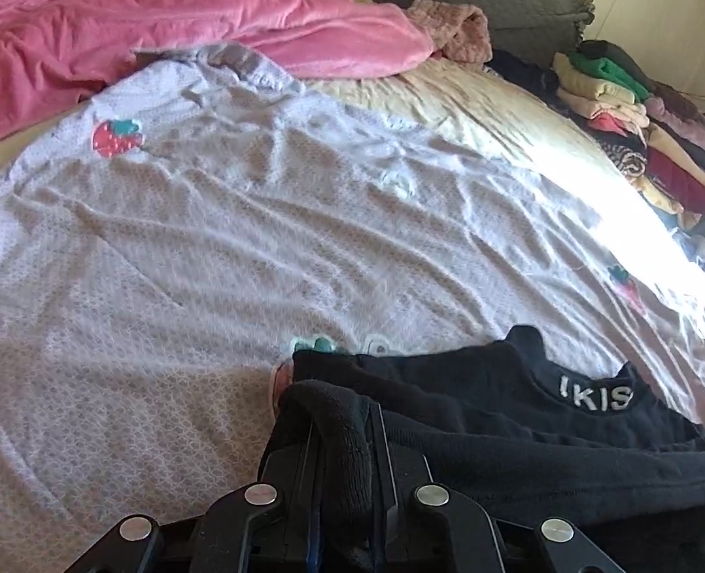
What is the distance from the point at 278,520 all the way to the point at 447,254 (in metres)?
0.267

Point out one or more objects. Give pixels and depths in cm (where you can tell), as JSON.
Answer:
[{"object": "lilac bedsheet", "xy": [147, 297], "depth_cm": 20.2}, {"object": "small black sweater", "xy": [573, 460]}, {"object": "pink quilt", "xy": [16, 61]}]

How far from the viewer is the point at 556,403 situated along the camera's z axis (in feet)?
0.736

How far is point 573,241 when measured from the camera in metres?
0.410

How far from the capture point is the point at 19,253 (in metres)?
0.192

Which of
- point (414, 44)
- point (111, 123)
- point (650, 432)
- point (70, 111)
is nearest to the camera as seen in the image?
point (650, 432)

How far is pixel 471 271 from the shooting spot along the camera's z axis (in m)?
0.305

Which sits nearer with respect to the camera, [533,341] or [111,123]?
[533,341]

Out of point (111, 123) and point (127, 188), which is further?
point (111, 123)

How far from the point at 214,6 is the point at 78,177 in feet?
1.280

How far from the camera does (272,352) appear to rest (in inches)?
8.00

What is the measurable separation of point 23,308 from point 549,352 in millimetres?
348

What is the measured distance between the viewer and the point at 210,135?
1.144 feet

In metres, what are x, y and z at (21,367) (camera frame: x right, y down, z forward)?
(-0.162, 0.036, 0.146)

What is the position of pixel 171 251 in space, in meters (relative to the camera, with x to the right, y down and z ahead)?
(-0.111, -0.023, 0.231)

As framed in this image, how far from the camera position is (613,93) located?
50.30 inches

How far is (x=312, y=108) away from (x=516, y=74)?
4.787 ft

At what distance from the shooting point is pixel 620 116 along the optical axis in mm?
1278
